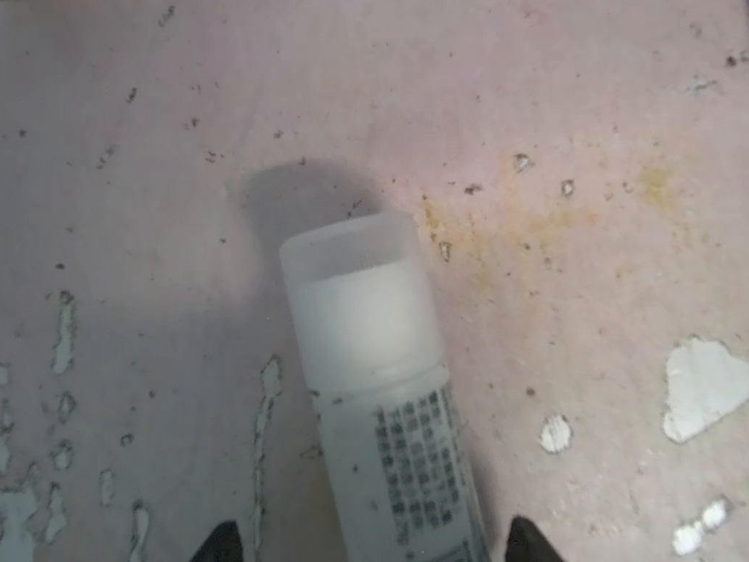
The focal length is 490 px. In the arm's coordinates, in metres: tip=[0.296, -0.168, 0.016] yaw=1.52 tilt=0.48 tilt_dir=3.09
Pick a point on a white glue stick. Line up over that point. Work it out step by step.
White glue stick: at (371, 326)
Going straight down, the gripper lands at: (365, 543)
Error right in the image ≈ 0.001 m
Error up in the image ≈ 0.040 m
Image right, in the arm's axes = (cos(yaw), sin(yaw)) = (cos(1.52), sin(1.52)) = (0.051, 0.999)
Image up, in the arm's axes = (-sin(yaw), cos(yaw)) = (-0.999, 0.051)
Move = error right × image right + error up × image up = 0.001 × (0.051, 0.999) + 0.040 × (-0.999, 0.051) = (-0.040, 0.003) m
Goal = tip + move = (0.296, -0.168) + (-0.040, 0.003) = (0.256, -0.165) m
Length of the move = √((-0.040)² + 0.003²) = 0.040 m
Lined up before the move (within 0.02 m)? 0.040 ≥ 0.02, so no
